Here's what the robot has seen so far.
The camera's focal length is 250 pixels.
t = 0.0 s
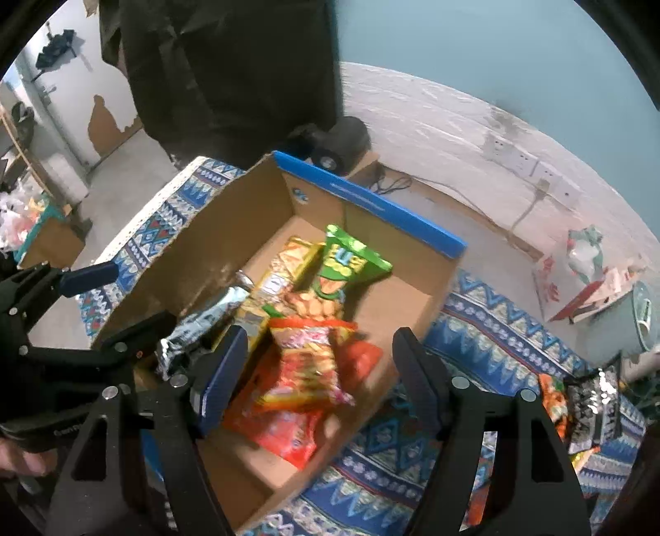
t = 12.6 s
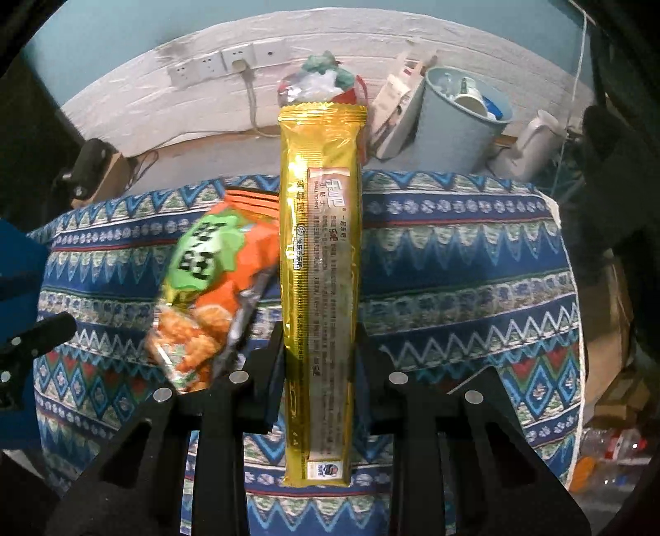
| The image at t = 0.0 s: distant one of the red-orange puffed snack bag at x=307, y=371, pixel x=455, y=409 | the red-orange puffed snack bag at x=307, y=371 |
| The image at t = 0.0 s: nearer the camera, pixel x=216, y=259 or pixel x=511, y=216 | pixel x=216, y=259 |
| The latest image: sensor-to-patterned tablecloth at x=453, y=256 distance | 18.0 centimetres |
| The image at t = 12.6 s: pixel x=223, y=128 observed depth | 70.8 centimetres |
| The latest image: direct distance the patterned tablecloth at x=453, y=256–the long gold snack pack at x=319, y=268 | 13.3 centimetres |
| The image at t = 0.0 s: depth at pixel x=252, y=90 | 50.2 centimetres |
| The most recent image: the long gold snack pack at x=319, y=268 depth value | 9.8 centimetres |
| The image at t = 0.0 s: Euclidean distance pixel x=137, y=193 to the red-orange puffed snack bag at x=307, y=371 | 147.4 centimetres |
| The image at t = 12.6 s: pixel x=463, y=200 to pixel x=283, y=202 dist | 15.9 centimetres |
